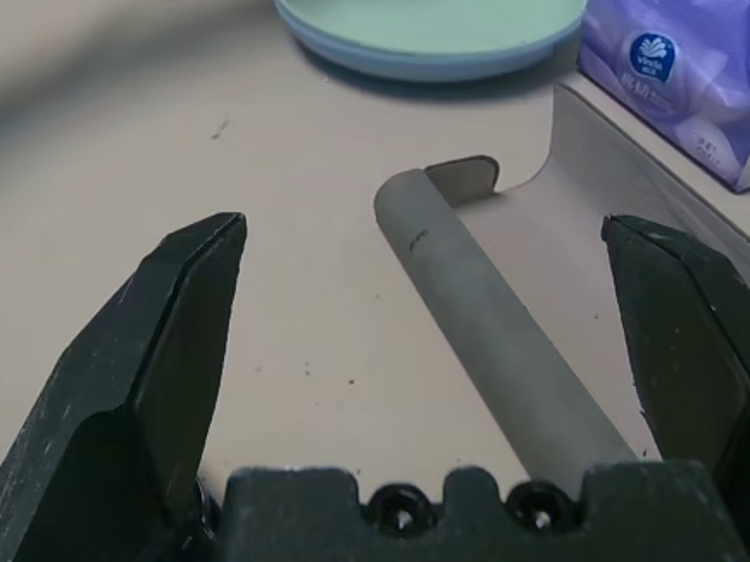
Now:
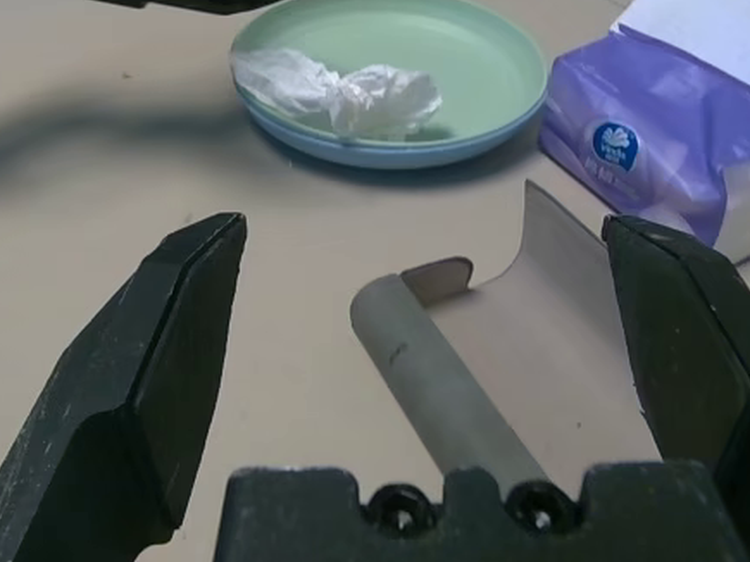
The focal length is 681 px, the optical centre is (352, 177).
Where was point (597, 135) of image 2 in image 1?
[634, 47]
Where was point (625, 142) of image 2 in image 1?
[662, 52]
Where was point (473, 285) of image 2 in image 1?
[499, 189]
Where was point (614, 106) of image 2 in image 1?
[653, 16]
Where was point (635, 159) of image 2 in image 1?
[671, 69]
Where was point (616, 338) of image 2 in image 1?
hidden
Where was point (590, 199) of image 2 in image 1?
[625, 115]
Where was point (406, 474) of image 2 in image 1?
[420, 352]
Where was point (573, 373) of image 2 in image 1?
[594, 270]
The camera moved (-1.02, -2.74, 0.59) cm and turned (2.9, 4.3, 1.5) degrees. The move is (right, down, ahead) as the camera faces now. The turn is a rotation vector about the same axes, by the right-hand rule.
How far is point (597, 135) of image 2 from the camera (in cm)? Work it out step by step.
In image 1: (634, 47)
Lens distortion: small
Corrected for the turn = (634, 47) rotated by (-2.9, -4.3, -1.5) degrees = (571, 79)
Parallax in y = 79 − 135 = -56 px
Pixels from centre = 79 − 177 = -98 px
Depth = (focal length × move down − pixels from centre × move ahead) / parallax = (681 × (-2.74) − (-98) × 0.59) / (-56) = (-1865.94 − (-57.82)) / (-56) = -1808.12 / (-56) = 32.3 cm
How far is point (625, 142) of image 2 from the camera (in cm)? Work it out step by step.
In image 1: (662, 52)
Lens distortion: small
Corrected for the turn = (662, 52) rotated by (-2.9, -4.3, -1.5) degrees = (597, 83)
Parallax in y = 83 − 142 = -59 px
Pixels from centre = 83 − 177 = -94 px
Depth = (focal length × move down − pixels from centre × move ahead) / parallax = (681 × (-2.74) − (-94) × 0.59) / (-59) = (-1865.94 − (-55.46)) / (-59) = -1810.48 / (-59) = 30.7 cm
